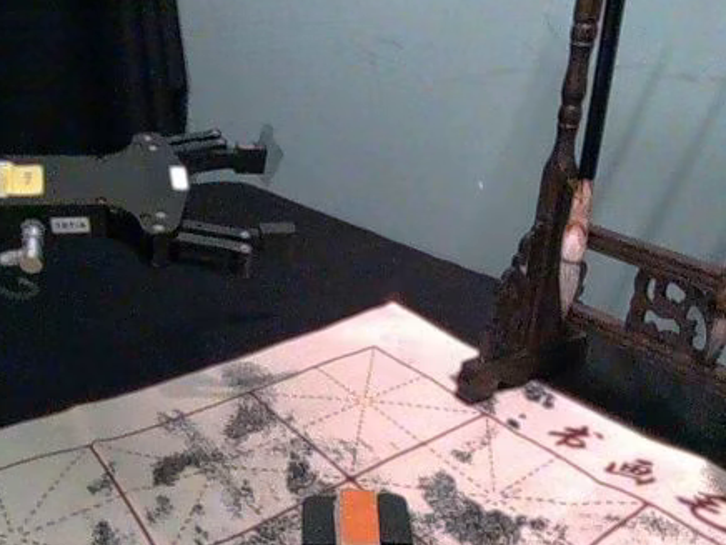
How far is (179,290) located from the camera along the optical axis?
0.526 metres

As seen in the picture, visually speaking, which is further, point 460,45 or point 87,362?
point 460,45

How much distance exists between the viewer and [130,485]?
0.310 meters

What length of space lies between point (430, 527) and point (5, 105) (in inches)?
30.91

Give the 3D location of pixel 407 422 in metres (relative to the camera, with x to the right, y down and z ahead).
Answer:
(0.024, 0.085, 0.367)

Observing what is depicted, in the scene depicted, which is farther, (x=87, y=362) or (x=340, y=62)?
(x=340, y=62)

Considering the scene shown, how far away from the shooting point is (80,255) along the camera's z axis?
58.7cm

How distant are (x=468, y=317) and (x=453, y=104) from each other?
0.620 ft

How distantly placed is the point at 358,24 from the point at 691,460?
0.470 metres

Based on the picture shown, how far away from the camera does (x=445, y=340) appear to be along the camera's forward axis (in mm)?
458

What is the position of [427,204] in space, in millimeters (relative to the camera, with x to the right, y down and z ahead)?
(58, -62, 609)

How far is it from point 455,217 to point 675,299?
0.881 ft

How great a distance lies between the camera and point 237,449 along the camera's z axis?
34.1 cm

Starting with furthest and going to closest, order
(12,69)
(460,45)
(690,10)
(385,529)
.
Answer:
(12,69) > (460,45) > (690,10) > (385,529)

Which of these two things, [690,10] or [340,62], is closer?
[690,10]

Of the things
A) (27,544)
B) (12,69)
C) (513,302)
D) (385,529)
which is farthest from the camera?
(12,69)

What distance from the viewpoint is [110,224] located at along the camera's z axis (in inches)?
12.64

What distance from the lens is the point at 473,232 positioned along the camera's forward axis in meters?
0.575

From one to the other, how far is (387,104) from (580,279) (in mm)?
306

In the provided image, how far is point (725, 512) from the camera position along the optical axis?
306 mm

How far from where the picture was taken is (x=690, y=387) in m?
0.408

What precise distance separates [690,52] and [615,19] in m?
0.136

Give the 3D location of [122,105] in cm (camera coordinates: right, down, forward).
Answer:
(-32.2, -22.2, 86.8)
